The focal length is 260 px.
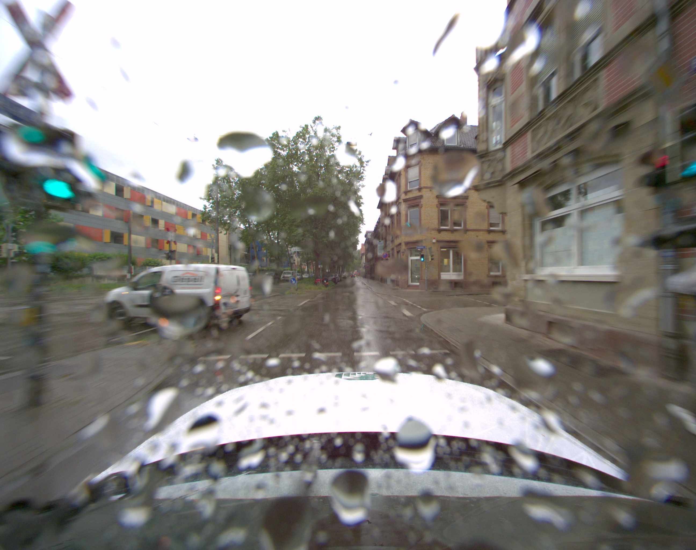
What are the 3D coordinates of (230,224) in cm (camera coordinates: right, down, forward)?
(-1392, -547, 2963)

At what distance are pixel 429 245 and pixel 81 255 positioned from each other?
96.1ft

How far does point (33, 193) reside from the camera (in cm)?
297

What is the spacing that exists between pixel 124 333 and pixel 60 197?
235 inches

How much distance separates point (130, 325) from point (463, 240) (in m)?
20.8

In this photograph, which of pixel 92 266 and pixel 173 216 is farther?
pixel 92 266

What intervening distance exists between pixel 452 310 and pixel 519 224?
4274 millimetres

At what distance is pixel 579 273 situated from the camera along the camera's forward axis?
4.99 meters

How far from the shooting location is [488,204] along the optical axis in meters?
7.45

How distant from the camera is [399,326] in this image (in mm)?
7357

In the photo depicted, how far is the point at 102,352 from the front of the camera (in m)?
4.93

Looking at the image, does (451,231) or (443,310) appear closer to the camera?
(443,310)

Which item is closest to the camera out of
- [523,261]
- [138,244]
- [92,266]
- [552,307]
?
[552,307]

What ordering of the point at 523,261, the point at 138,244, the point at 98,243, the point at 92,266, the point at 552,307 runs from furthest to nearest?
the point at 138,244 → the point at 98,243 → the point at 92,266 → the point at 523,261 → the point at 552,307

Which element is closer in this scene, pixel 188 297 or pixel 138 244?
pixel 188 297

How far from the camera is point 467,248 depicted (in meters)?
21.1

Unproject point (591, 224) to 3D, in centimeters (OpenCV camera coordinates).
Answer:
(444, -90, 485)

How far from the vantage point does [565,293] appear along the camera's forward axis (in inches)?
197

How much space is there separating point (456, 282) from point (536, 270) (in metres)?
15.5

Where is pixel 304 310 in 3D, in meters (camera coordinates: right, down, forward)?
(-4.09, 3.02, 21.85)

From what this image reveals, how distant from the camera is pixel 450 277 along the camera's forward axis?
69.7 ft

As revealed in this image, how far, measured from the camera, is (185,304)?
700 centimetres

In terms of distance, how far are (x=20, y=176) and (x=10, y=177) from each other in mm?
268
